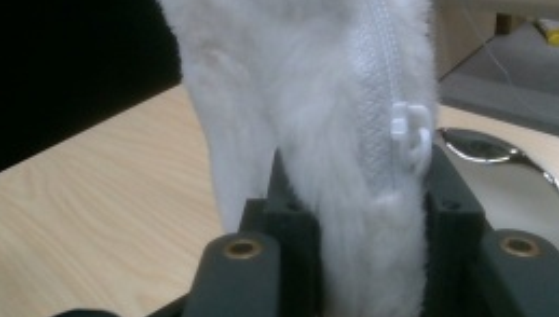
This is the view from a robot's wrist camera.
In terms of depth, which comes first from the camera: pixel (277,3) or pixel (456,22)?
pixel (277,3)

Of pixel (182,152) and the white plush pouch at (309,100), which lies nearer to the camera?
the white plush pouch at (309,100)

Looking at this photo, what's the depth of pixel (536,78)? Spell it out.
sixty-eight inches

Looking at this photo, what's the depth of pixel (309,11)? Spell it out.
three inches

Pixel (536,78) from the white plush pouch at (309,100), distance? Spell it out.
seventy-six inches

Give me the range from the camera to pixel (460,190). Spell it out.
three inches

